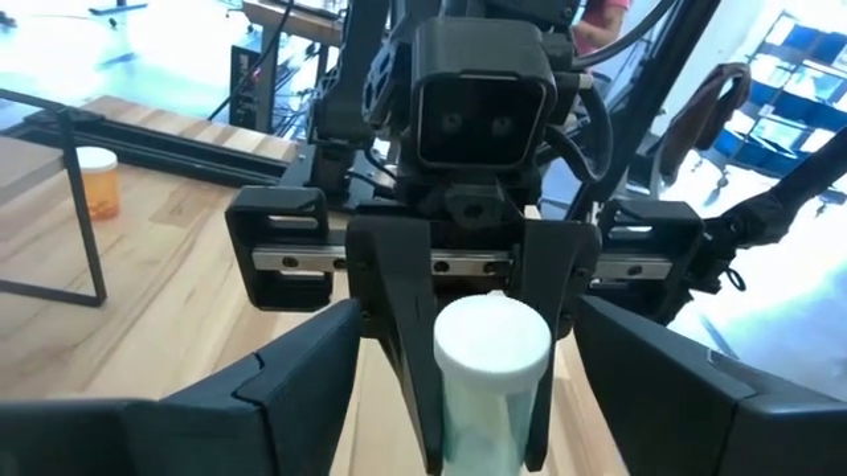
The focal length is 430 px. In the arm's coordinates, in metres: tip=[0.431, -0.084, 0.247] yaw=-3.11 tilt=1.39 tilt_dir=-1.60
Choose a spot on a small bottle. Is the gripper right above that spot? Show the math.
Small bottle: at (492, 331)
Spot straight below the gripper: (467, 316)
Gap right in the image ≈ 0.004 m
Gap up in the image ≈ -0.010 m
Image right, in the arm's axes = (cos(yaw), sin(yaw)) = (cos(-3.11), sin(-3.11)) = (-1.000, -0.032)
Image up, in the arm's axes = (-sin(yaw), cos(yaw)) = (0.032, -1.000)
Move = gap right × image right + gap up × image up = 0.004 × (-1.000, -0.032) + (-0.010) × (0.032, -1.000) = (-0.004, 0.010) m
Goal = tip + move = (0.431, -0.084) + (-0.004, 0.010) = (0.427, -0.074) m
Distance to move = √((-0.004)² + 0.010²) = 0.011 m
Lined up (within 0.02 m)? 0.011 < 0.02, so yes
